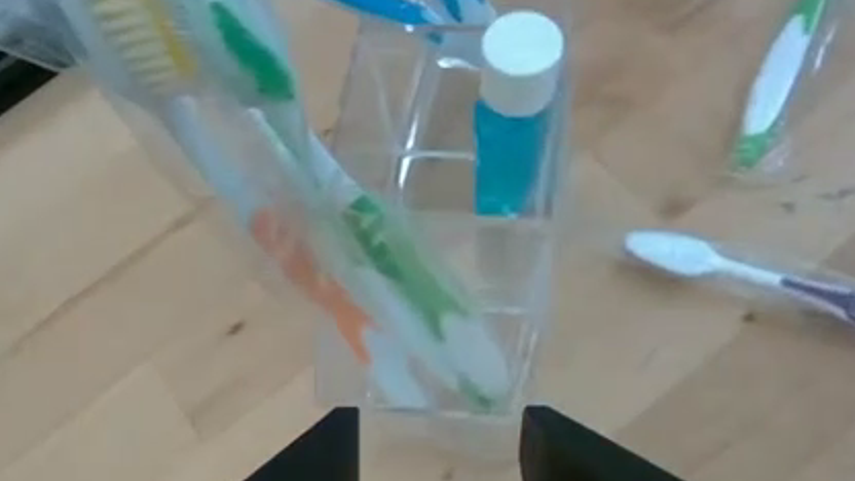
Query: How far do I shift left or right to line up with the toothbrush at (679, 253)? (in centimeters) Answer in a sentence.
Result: Measured sideways from the fingers, the position of the toothbrush at (679, 253) is 10.0 cm right.
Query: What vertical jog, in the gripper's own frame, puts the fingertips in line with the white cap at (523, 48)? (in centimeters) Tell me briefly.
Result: Shift 6.1 cm up.
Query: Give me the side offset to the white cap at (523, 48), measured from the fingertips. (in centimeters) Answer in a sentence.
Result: Relative to the jaws, the side-to-side position of the white cap at (523, 48) is 3.1 cm right.
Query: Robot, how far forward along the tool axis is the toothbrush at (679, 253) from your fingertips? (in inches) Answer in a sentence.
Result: The gripper's remaining advance to be level with the toothbrush at (679, 253) is 5.4 in.
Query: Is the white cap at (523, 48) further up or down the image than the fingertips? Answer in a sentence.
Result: The white cap at (523, 48) is further up in the image.
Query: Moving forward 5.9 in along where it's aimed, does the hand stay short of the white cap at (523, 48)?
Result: no
